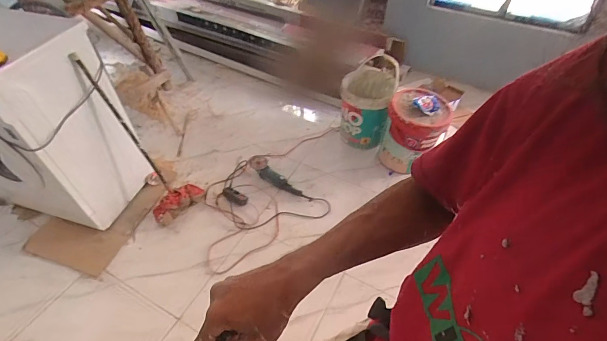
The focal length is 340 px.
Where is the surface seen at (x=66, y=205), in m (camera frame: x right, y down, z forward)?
(-1.059, 0.155, 1.496)

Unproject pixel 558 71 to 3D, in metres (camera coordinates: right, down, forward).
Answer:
(0.174, -0.068, 0.229)

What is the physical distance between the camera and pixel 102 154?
1542 millimetres

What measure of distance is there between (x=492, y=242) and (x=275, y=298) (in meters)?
0.216

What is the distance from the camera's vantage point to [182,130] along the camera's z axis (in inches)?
89.11

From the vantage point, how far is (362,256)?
1.332 feet

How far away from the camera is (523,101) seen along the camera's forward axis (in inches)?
9.98

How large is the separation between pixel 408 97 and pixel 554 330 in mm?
1693

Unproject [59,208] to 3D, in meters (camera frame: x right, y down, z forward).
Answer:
(-1.139, 0.178, 1.565)

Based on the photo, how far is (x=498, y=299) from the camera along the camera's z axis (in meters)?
0.226

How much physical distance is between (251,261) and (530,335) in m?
1.471

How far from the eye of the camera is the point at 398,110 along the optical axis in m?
1.753

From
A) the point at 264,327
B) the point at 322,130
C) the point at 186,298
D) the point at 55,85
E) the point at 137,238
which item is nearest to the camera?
the point at 264,327

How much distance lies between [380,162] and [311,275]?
1.616 meters

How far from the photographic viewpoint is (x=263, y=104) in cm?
277.6

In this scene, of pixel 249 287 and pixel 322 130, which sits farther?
pixel 322 130

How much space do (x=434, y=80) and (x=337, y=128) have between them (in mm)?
970

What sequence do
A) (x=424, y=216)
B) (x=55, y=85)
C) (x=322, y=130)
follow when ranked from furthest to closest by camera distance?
(x=322, y=130) → (x=55, y=85) → (x=424, y=216)

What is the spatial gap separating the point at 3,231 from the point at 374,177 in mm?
1998

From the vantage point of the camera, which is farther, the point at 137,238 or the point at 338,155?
the point at 338,155

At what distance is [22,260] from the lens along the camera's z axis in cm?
154.6

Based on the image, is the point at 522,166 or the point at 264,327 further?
the point at 264,327

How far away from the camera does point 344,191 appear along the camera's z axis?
6.138 feet
